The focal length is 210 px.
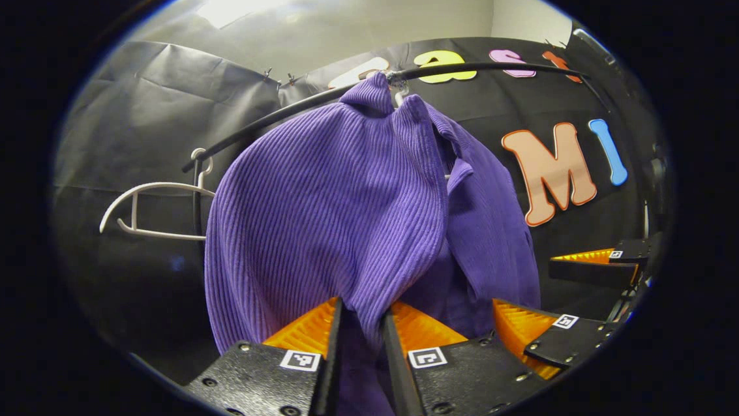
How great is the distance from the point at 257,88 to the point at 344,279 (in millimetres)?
916

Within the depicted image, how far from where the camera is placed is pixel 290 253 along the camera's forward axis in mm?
113

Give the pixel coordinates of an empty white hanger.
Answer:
[152, 206]

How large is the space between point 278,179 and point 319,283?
0.075 metres

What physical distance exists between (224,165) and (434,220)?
1.787ft

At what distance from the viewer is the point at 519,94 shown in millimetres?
454

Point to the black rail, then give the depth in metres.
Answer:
(241, 133), 0.252 metres

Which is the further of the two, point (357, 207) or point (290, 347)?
point (357, 207)

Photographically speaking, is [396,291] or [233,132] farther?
[233,132]

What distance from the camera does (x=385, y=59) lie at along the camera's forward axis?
2.142 ft

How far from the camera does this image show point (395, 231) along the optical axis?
11.8 centimetres

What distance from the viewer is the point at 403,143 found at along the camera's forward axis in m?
0.130

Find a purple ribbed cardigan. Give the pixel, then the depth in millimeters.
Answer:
(333, 205), 125 millimeters

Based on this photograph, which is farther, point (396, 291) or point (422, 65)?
point (422, 65)

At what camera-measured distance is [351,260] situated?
0.401ft

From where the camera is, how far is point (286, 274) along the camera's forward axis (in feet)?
0.360

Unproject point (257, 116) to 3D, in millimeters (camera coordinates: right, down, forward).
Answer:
(-391, -366, 593)

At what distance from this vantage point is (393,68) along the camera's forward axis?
2.042 ft

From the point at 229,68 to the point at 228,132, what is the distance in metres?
0.387

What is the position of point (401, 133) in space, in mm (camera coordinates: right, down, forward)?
(22, -56, 130)
